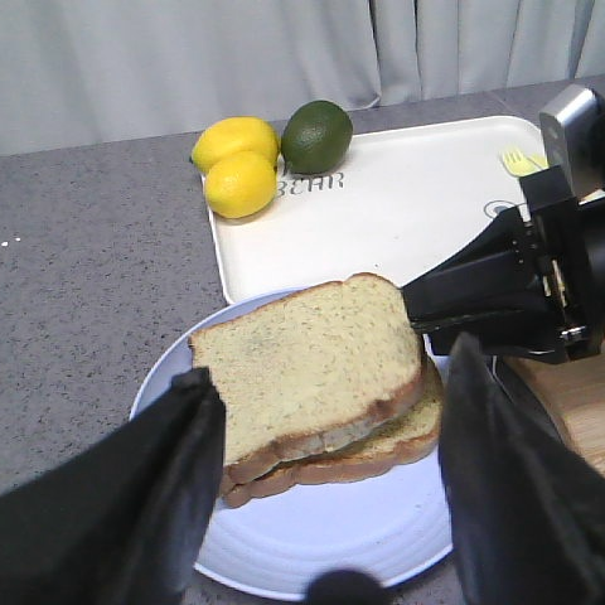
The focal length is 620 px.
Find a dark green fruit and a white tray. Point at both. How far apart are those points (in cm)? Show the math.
Dark green fruit: at (315, 139), depth: about 61.0 cm
White tray: at (414, 192), depth: about 61.8 cm
Difference across the image: about 11.1 cm
Depth difference = 61.8 - 61.0 = 0.8 cm
Distance = sqrt(difference across the image^2 + depth difference^2) = sqrt(11.1^2 + 0.8^2) = 11.1 cm
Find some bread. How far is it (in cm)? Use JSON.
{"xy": [322, 364], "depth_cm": 36.4}
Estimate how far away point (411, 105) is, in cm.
78.9
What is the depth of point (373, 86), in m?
0.762
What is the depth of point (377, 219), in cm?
58.2
